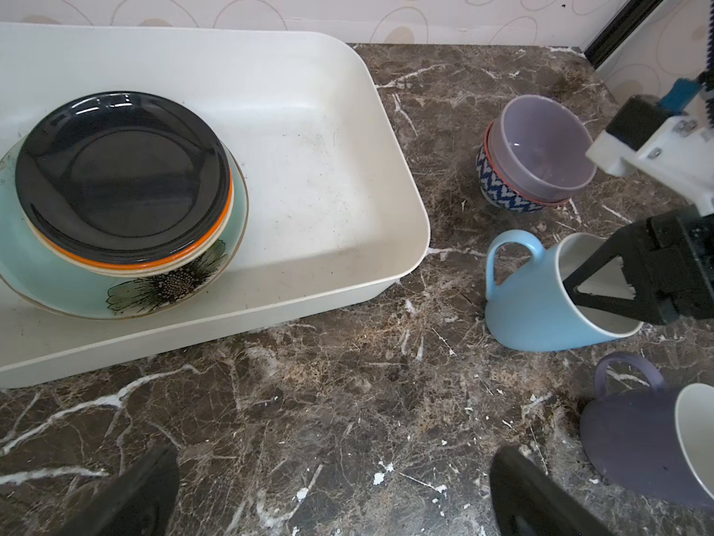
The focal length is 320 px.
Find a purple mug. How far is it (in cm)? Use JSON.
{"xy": [674, 442], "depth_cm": 24.1}
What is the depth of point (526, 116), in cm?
36.5
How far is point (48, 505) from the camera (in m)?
0.215
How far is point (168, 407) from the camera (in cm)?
24.9
